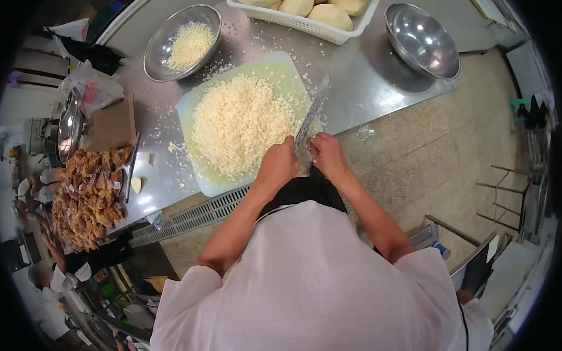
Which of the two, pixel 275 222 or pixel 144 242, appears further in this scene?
pixel 144 242

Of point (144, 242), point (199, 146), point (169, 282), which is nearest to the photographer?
point (169, 282)

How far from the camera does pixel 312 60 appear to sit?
19.29 inches

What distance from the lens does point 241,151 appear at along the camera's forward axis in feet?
1.586

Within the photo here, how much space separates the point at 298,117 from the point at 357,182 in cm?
22.7

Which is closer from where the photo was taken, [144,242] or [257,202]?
[257,202]

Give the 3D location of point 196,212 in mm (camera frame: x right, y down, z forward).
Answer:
(-792, 348, 1602)

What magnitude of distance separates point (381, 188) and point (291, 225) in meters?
1.359

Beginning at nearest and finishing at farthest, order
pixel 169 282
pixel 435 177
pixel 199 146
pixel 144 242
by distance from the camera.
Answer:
pixel 169 282
pixel 199 146
pixel 435 177
pixel 144 242

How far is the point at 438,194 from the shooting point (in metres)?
1.387

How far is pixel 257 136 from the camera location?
474mm

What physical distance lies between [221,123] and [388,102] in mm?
499

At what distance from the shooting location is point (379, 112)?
48.4 cm

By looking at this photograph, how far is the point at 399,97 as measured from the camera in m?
0.476

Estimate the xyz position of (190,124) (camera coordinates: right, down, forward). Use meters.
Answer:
(-0.279, -0.156, 0.512)

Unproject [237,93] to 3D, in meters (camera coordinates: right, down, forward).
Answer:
(-0.111, -0.213, 0.441)

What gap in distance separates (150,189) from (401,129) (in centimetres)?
178.3

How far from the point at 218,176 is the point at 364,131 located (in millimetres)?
1262

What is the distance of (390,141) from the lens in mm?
1347

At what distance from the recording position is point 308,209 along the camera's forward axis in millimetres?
403

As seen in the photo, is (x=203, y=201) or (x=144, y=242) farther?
(x=144, y=242)

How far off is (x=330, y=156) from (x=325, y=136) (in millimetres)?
59

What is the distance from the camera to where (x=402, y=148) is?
1.339 metres
